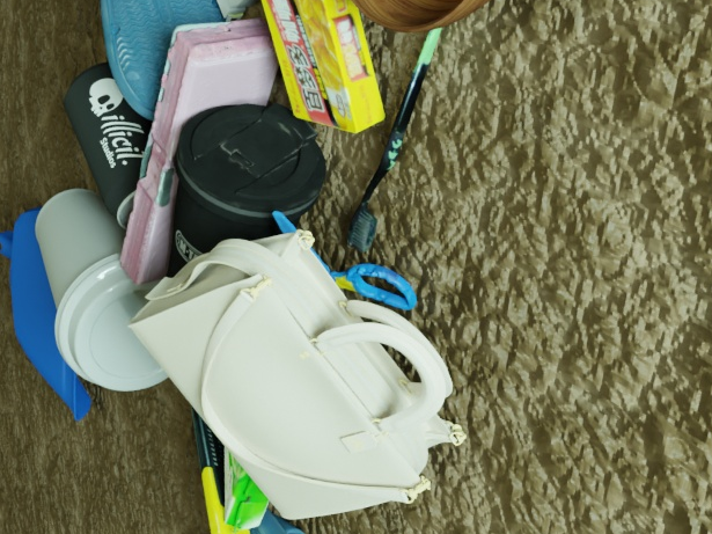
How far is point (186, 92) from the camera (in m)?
0.81
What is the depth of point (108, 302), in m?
0.93
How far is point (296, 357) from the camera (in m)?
0.61
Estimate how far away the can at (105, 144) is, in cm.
95.5
